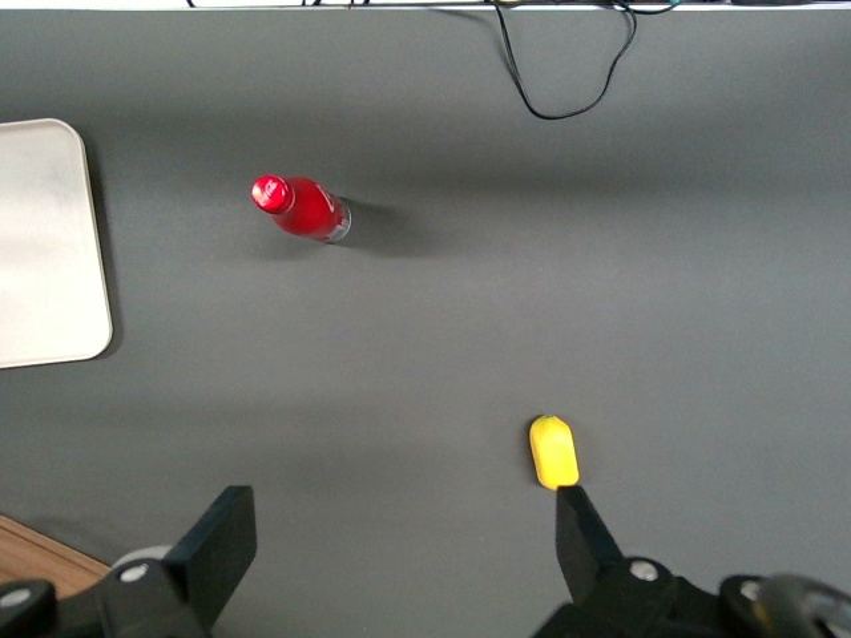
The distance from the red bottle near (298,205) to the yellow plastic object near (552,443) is 14.4 inches.
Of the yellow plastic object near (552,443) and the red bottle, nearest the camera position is the red bottle.
